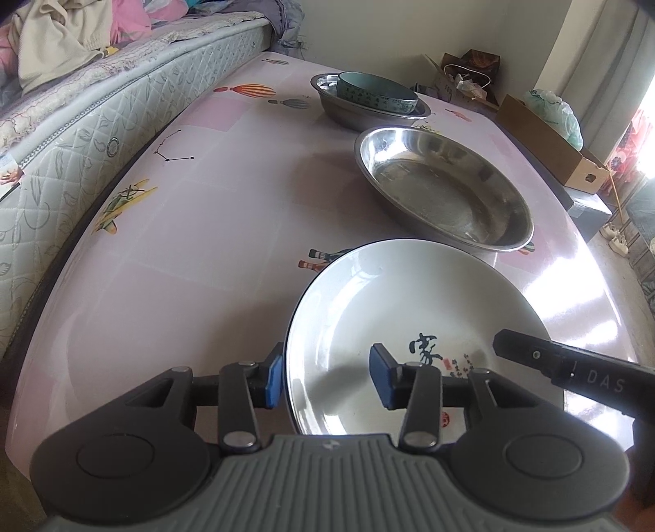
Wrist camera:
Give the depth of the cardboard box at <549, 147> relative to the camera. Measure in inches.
27.9 in.
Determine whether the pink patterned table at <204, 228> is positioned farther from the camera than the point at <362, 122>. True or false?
False.
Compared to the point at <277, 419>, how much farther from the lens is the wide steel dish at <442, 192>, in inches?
6.7 in.
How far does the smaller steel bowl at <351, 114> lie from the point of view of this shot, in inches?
13.4 in.
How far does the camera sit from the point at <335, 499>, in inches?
1.7 in.
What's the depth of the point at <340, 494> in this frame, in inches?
1.8 in.
